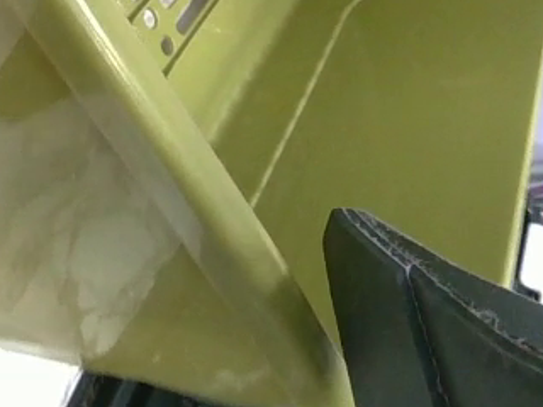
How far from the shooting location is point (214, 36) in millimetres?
384

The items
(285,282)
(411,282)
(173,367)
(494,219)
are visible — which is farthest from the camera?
(494,219)

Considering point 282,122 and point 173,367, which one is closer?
point 173,367

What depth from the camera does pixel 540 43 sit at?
1.014 ft

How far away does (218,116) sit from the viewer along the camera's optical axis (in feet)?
1.24

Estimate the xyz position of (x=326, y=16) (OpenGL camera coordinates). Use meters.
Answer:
(0.030, 0.107, -0.418)

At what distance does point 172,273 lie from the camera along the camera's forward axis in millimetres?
149

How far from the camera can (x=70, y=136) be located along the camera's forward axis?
0.426 ft

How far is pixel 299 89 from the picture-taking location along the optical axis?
0.38 metres

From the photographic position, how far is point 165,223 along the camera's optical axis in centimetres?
13.5

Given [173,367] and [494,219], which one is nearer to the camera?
[173,367]

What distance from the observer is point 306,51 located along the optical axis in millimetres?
399

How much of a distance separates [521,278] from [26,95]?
0.24m

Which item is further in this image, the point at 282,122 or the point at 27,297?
the point at 282,122

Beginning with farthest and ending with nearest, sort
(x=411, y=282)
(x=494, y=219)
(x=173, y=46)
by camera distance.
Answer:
(x=173, y=46) > (x=494, y=219) > (x=411, y=282)

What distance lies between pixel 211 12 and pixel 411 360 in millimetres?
303

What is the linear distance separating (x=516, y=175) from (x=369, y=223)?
0.14 m

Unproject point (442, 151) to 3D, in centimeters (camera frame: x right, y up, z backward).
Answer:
(6.4, 2.0, -29.3)

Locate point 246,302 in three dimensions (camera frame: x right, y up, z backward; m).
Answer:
(-0.005, -0.017, -0.134)

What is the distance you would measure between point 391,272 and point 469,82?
21.6cm

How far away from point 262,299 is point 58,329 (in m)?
0.10

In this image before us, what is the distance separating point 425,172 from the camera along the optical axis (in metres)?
0.29

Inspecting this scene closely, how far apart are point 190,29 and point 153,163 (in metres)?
0.27
